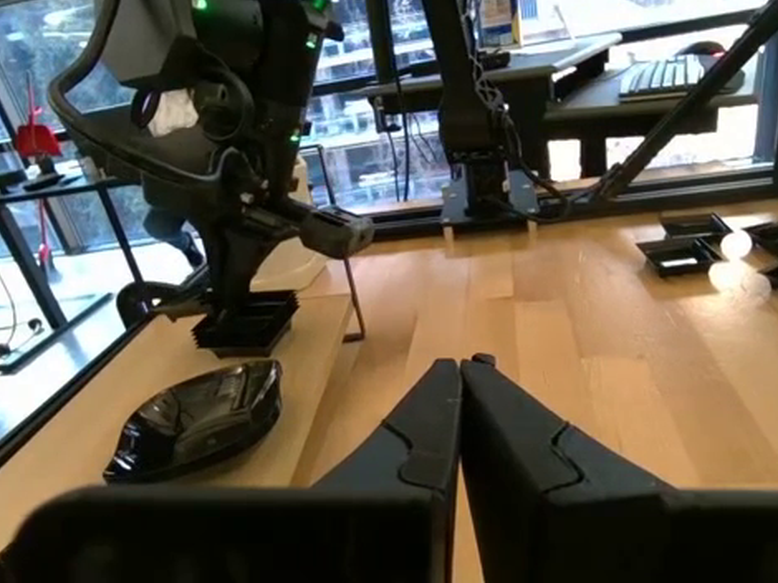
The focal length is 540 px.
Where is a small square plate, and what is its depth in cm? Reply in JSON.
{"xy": [682, 254], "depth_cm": 55.2}
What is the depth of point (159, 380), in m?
0.43
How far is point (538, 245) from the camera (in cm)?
65.7
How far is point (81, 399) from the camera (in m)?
0.43
